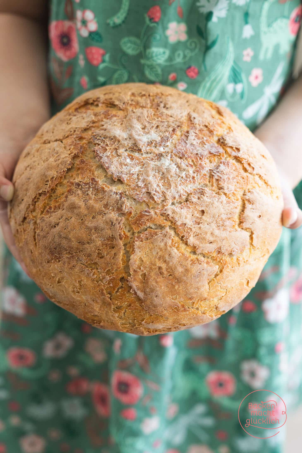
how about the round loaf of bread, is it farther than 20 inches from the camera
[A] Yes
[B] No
B
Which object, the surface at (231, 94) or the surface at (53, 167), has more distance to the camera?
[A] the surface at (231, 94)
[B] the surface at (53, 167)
A
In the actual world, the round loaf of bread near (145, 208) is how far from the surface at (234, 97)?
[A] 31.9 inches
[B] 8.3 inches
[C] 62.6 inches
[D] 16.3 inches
B
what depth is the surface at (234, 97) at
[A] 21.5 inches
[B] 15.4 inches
A
